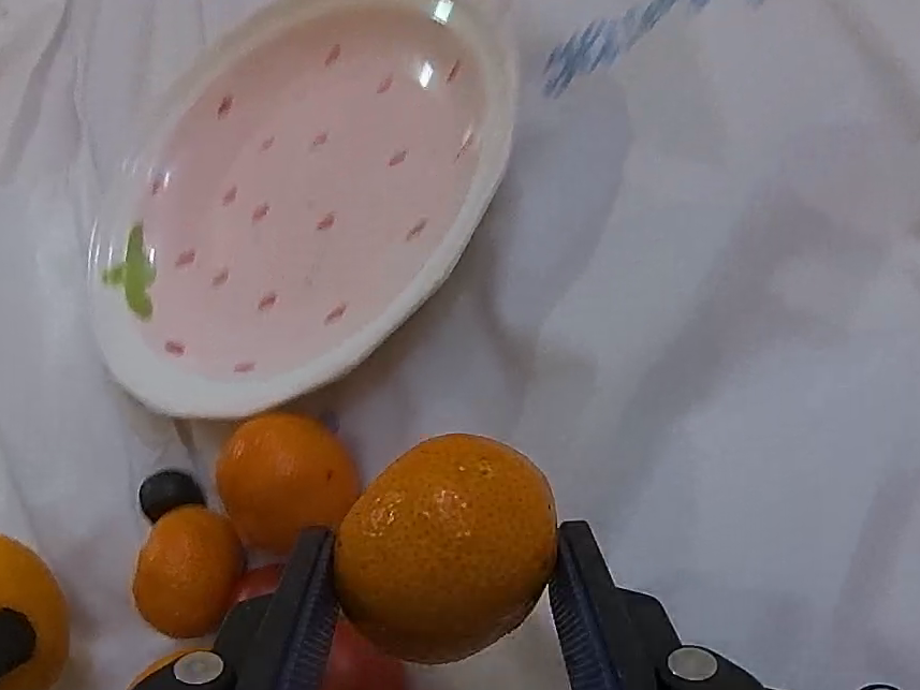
<question>If the aim is to nudge the large orange seen at 444,554 so it ends up nearer the smaller orange seen at 193,559, should the gripper contact the large orange seen at 444,554 on its right or left side from the camera's perspective?</question>
<answer>right</answer>
<question>If a gripper meant to grasp the rightmost of the large orange seen at 444,554 or the smaller orange seen at 193,559 in the image slipped onto the other one, which did it end up grasping?</question>
<answer>the smaller orange</answer>
<question>If depth keying removed only the more distant of the large orange seen at 444,554 and the smaller orange seen at 193,559, would the smaller orange seen at 193,559 stay in the picture?</question>
<answer>no</answer>
